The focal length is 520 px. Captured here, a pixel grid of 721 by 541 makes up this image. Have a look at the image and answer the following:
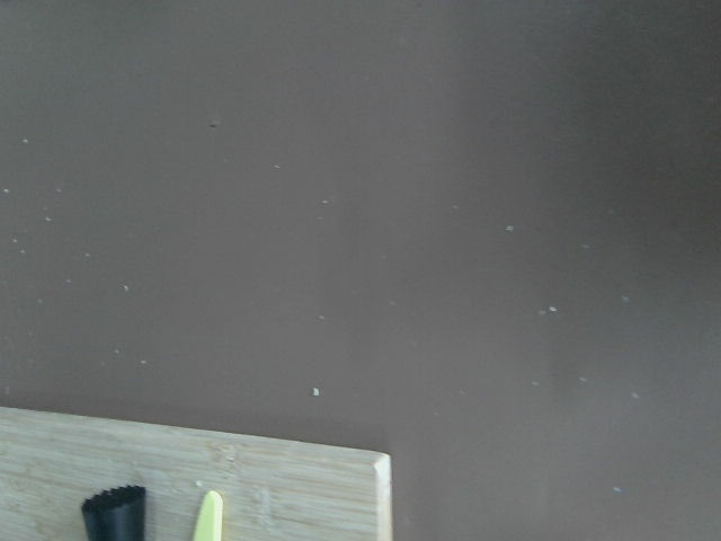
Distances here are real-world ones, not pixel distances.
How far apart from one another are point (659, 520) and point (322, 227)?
19.6 centimetres

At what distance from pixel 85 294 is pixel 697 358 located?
339 mm

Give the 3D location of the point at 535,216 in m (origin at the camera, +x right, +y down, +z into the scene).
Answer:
(0.076, -0.023, 0.227)

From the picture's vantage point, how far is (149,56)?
31.3cm

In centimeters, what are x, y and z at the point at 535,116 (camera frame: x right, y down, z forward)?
(7.6, -6.6, 22.7)

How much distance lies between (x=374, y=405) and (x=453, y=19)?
0.614 feet

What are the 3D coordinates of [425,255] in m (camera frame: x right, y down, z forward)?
(0.030, -0.006, 0.248)

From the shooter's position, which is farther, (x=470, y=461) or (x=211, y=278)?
(x=211, y=278)

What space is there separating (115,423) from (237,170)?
16.8 cm

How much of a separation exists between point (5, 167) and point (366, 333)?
0.296 meters

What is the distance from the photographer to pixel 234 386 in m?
0.292

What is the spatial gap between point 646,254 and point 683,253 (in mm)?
13

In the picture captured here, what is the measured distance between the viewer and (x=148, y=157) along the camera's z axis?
0.315 meters

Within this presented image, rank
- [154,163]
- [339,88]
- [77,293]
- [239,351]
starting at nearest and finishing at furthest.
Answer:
[339,88] → [239,351] → [154,163] → [77,293]

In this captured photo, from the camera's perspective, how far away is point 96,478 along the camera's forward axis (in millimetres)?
311

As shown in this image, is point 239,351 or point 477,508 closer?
point 477,508

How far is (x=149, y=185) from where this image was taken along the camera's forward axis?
31.5 cm

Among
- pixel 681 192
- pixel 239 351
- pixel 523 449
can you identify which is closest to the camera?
pixel 681 192

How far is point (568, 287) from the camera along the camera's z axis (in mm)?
223

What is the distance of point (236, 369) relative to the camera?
0.955ft

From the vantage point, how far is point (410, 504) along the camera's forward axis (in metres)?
0.252

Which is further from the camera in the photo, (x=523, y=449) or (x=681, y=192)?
(x=523, y=449)

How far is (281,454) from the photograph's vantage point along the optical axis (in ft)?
0.858
